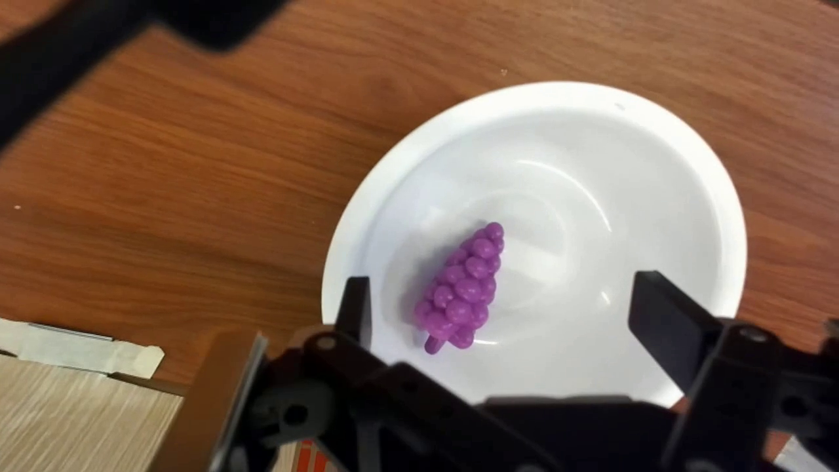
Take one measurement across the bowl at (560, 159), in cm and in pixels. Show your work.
Actual span: about 19.6 cm
Edge pixels: (333, 238), (746, 246)
Span in pixels = sqrt((746 - 333)^2 + (246 - 238)^2) = 413 px
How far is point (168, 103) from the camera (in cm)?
26.1
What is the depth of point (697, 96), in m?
0.281
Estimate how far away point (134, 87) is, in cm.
25.7
